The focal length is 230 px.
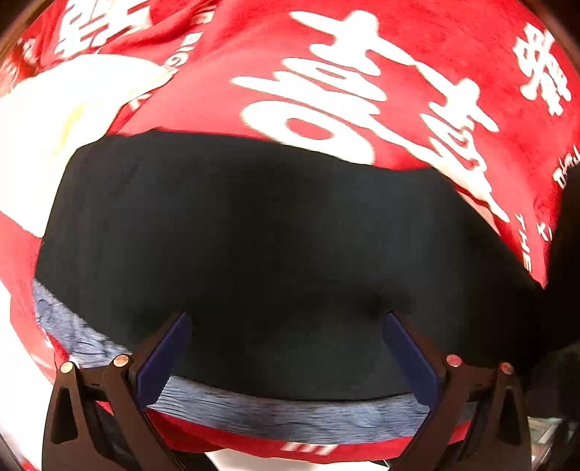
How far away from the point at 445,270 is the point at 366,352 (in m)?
0.083

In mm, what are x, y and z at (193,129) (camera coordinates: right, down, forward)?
(-83, -94, 171)

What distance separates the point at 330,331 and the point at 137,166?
0.526 ft

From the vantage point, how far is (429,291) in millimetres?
130

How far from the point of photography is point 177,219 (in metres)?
0.119

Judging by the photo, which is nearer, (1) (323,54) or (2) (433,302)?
(2) (433,302)

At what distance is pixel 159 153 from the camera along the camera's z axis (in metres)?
0.128

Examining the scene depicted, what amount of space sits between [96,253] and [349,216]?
16.3cm

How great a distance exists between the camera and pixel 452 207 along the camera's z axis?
14.6 cm

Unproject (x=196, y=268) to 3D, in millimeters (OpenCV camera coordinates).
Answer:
(-50, 17, 114)

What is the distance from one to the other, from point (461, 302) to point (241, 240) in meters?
0.163

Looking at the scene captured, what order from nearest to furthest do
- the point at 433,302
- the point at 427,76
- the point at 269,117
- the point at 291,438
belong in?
the point at 291,438 < the point at 433,302 < the point at 269,117 < the point at 427,76

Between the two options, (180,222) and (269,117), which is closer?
(180,222)

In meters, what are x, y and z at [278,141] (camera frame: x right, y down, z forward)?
(-0.009, -0.076, 0.173)

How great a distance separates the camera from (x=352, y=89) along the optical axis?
226 millimetres

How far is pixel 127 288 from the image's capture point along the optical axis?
104 mm

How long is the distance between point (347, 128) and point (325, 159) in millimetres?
76

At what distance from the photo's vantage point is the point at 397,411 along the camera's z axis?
0.341ft

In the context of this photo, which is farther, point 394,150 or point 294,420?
point 394,150

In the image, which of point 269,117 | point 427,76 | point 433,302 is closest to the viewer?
point 433,302

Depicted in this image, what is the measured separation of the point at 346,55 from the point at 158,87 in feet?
0.880

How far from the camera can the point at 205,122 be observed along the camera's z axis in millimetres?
174

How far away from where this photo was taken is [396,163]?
0.185 m
